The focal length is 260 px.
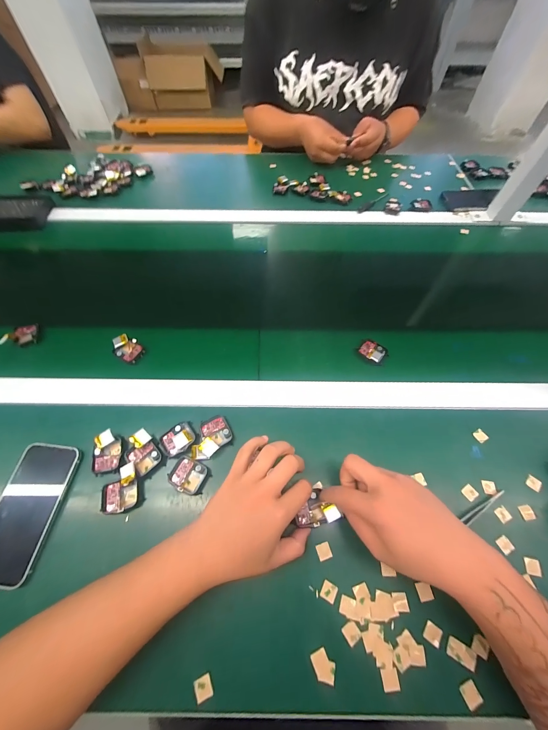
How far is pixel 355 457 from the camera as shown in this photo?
293mm

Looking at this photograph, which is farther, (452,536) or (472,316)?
(472,316)

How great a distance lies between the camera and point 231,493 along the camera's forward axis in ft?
0.89

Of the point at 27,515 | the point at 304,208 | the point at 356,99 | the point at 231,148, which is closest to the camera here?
the point at 27,515

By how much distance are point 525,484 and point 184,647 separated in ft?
1.44

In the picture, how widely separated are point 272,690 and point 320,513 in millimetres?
165

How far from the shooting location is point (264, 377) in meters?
0.41

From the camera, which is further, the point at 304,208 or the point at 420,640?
the point at 304,208

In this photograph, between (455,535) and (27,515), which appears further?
(27,515)

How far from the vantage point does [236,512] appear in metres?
0.26

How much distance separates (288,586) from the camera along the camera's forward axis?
295 mm

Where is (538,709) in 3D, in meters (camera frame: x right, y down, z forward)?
(0.215, 0.280, 0.214)

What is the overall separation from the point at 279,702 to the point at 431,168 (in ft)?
3.61

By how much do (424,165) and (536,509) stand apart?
87.6 cm

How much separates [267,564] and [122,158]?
0.98 meters

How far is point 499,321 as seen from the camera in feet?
2.65

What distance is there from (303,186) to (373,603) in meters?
0.80

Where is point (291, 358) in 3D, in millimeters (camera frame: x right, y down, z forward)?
(28, -10, 435)

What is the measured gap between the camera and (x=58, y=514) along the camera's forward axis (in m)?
0.32

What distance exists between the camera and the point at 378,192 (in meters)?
0.67

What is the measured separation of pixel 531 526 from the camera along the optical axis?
0.31 metres

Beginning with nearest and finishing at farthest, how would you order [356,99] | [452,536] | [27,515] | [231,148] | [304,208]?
1. [452,536]
2. [27,515]
3. [304,208]
4. [356,99]
5. [231,148]

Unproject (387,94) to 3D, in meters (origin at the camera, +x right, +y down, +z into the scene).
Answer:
(0.324, -0.773, 0.753)
